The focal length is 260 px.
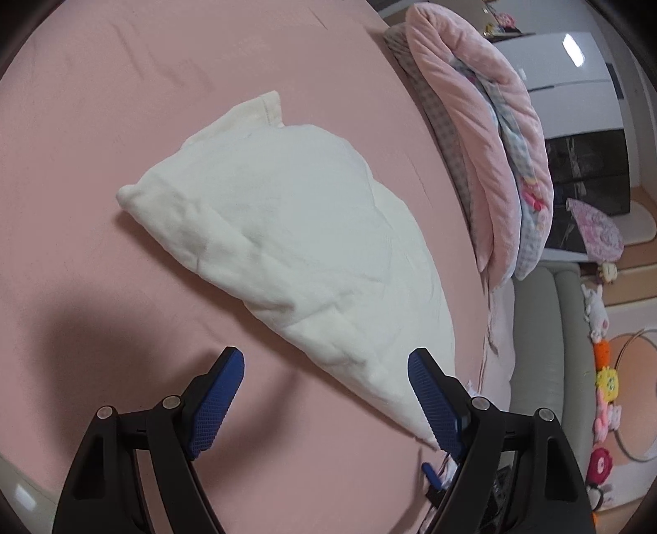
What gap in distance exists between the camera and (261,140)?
0.401ft

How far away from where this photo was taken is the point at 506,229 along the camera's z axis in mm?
613

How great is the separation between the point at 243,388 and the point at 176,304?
0.051 meters

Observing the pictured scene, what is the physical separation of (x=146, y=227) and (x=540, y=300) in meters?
1.679

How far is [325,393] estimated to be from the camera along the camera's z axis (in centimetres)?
14.8

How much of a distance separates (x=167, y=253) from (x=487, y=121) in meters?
0.712

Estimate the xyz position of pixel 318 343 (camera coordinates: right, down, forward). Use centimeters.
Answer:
(-0.5, 3.8, 12.6)

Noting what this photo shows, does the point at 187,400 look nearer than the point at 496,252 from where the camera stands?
Yes

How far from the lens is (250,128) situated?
123 mm

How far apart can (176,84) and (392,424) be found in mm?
311

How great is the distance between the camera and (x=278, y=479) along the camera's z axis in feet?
0.354

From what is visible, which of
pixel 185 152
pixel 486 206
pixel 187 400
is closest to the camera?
pixel 187 400

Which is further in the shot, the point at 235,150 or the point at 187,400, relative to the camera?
the point at 235,150

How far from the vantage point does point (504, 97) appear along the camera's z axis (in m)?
0.451

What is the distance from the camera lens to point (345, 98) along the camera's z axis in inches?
8.99

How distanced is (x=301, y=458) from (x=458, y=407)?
0.357ft

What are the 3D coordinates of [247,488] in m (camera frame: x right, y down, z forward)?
(-0.043, 0.118, 0.093)

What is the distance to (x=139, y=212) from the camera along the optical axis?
0.079 meters

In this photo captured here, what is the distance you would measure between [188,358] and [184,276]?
36mm

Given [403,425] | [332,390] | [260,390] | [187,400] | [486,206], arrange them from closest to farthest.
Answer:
[187,400]
[260,390]
[332,390]
[403,425]
[486,206]

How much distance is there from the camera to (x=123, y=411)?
0.212 feet

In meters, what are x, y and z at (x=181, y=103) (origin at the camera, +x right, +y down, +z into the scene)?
(-0.078, -0.090, 0.100)

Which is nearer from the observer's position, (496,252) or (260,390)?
(260,390)
